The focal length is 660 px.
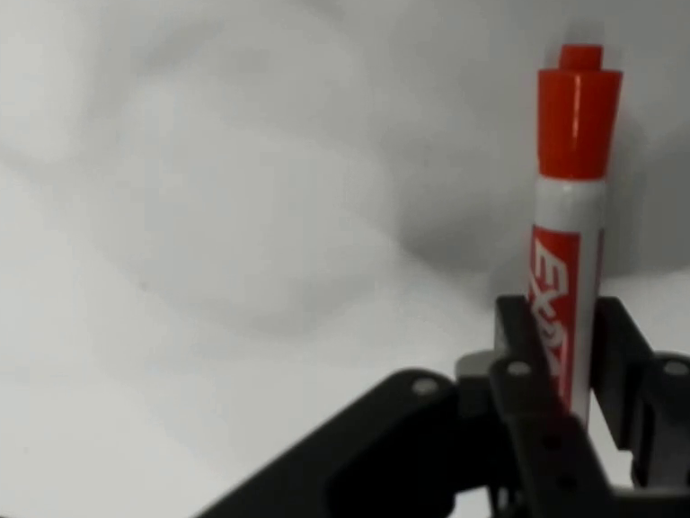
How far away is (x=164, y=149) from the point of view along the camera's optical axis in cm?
18.2

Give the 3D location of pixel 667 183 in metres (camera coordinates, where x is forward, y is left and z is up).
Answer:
(0.162, -0.084, 0.020)

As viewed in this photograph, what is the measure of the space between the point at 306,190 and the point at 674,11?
3.97 inches

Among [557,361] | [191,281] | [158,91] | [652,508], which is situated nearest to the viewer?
[652,508]

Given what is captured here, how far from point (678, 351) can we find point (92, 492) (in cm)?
19.7

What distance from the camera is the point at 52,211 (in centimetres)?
19.5

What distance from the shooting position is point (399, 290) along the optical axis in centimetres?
18.6

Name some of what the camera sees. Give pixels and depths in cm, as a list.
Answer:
- red cap [579,124]: 14.0 cm
- red marker [570,205]: 14.5 cm

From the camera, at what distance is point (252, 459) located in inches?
8.66

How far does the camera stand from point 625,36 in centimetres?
15.0

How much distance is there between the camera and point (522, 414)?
0.104 meters

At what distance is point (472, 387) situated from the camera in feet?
0.418

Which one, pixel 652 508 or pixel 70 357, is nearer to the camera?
pixel 652 508

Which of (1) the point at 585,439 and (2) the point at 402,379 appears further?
(2) the point at 402,379

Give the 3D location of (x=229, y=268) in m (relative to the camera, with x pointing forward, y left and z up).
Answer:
(0.193, 0.032, -0.003)

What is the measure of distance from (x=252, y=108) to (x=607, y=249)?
10.1 centimetres

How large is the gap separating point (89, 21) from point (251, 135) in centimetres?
4.6

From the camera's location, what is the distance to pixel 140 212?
0.190 m
